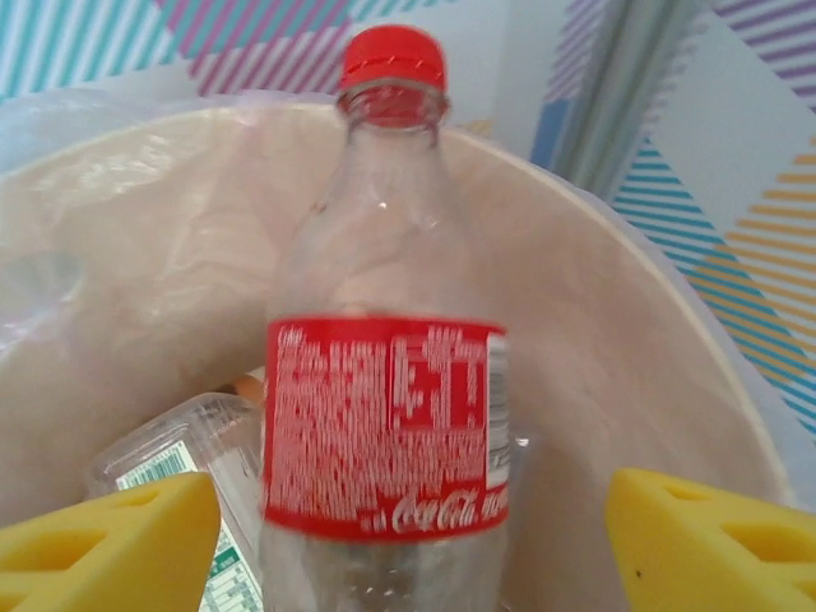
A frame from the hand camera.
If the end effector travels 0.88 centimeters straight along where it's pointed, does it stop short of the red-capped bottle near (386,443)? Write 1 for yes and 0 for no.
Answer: 1
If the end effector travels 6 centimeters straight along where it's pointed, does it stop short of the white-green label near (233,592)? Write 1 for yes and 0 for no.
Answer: 0
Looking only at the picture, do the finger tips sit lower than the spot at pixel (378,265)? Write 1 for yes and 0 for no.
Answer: 1.
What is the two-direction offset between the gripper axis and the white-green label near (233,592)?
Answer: Move the gripper 5.5 centimeters left and 7.7 centimeters down.
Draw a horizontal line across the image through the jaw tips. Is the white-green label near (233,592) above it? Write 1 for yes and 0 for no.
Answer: 0.
